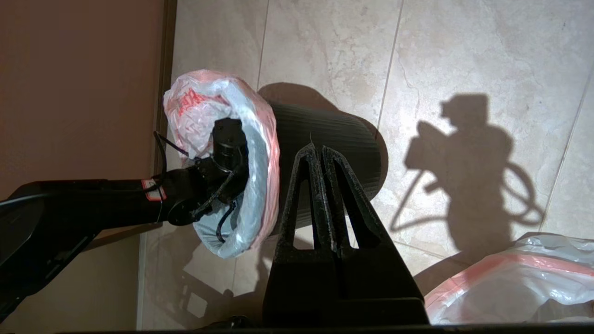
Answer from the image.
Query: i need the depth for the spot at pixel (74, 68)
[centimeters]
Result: Maybe 66.6 centimeters.
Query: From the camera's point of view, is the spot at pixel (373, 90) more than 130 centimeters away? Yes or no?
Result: no
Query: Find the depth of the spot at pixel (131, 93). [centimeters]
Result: It's about 78.8 centimeters away.
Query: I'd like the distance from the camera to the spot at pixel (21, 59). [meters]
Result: Depth: 0.587 meters.
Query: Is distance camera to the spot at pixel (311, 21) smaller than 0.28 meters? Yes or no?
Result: no
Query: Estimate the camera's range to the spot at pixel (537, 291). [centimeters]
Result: Roughly 44.8 centimeters.
